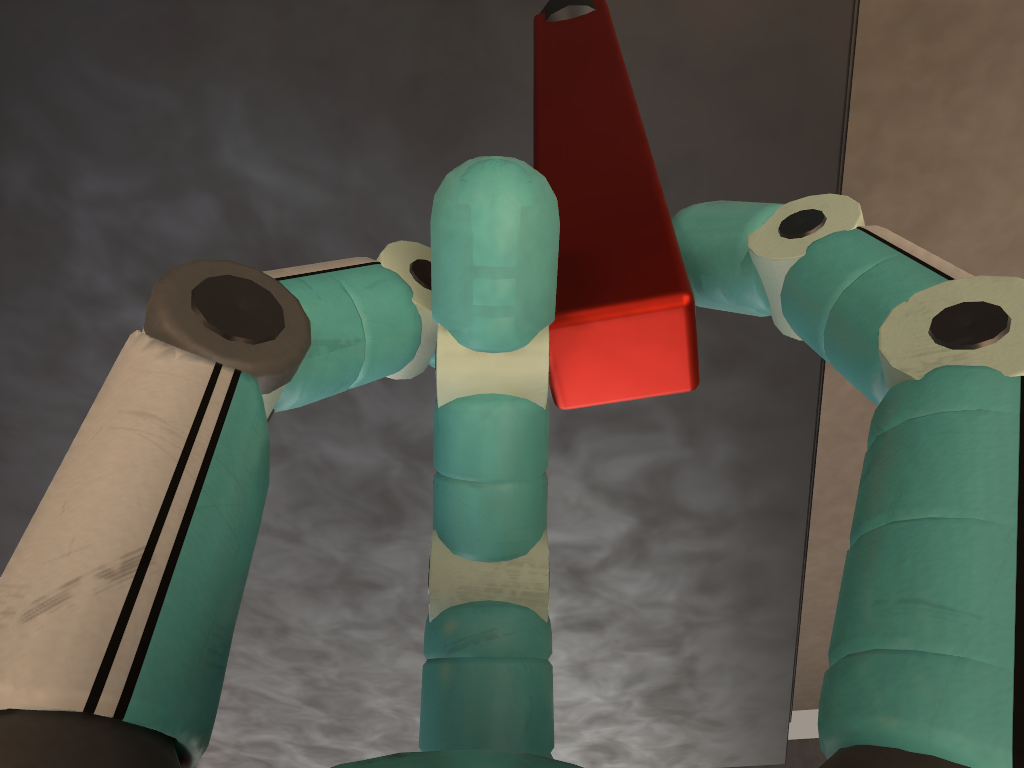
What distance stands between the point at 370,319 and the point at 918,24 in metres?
1.296

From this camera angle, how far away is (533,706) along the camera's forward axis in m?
0.095

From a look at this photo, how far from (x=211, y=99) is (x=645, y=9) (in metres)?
0.206

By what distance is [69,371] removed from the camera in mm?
450

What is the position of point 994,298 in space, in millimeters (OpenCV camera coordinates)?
(52, -9, 74)

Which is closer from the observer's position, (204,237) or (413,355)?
(413,355)

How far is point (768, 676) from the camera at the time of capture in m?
0.719

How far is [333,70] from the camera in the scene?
318mm

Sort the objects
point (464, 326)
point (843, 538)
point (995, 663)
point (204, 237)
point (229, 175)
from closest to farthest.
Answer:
point (995, 663) < point (464, 326) < point (229, 175) < point (204, 237) < point (843, 538)

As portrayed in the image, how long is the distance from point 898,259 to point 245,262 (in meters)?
0.367

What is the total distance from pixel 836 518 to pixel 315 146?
6.318 feet

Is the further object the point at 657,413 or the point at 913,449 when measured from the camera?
the point at 657,413

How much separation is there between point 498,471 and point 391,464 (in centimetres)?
41.8

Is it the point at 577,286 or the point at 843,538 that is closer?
the point at 577,286

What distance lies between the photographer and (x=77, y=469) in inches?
2.43

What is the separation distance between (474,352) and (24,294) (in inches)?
16.70

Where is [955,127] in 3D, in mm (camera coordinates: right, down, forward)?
(758, -439, 1175)

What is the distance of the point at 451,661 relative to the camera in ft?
0.316

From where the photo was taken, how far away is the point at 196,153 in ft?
1.138

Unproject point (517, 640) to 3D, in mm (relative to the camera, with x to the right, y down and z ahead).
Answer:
(1, 36, 97)

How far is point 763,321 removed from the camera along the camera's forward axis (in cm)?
41.0

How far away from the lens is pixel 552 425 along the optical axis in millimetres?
473

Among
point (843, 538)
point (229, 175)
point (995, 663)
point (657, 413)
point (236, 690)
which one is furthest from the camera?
point (843, 538)
